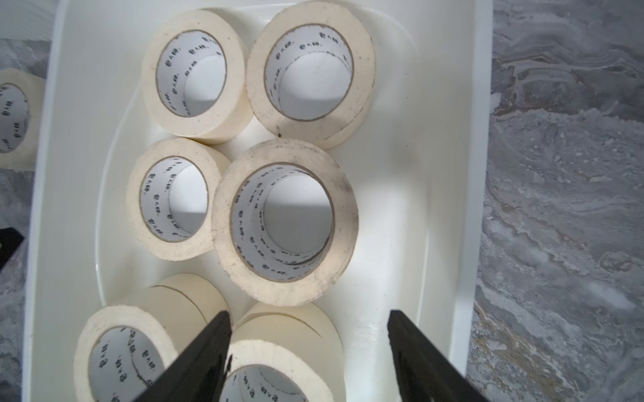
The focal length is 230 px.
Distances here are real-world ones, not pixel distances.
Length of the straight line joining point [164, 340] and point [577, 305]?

34.8 centimetres

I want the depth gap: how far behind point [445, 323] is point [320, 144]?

6.6 centimetres

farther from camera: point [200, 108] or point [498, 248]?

point [200, 108]

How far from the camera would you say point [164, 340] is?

18.5 centimetres

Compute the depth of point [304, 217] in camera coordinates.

23.5 centimetres

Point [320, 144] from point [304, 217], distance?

7.4 centimetres

